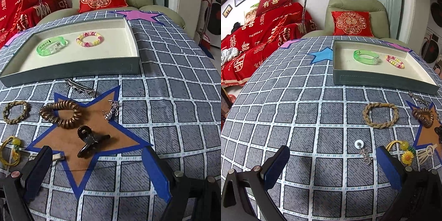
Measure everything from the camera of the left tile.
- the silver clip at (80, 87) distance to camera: 19.2 centimeters
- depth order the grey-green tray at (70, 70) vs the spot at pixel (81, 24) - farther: The spot at pixel (81, 24)
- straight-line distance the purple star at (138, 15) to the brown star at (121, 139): 48.0 centimeters
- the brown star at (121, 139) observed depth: 15.4 centimeters
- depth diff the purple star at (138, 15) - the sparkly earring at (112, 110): 22.2 centimeters
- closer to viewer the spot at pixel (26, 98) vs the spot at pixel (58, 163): The spot at pixel (58, 163)
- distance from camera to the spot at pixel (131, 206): 11.0 centimeters
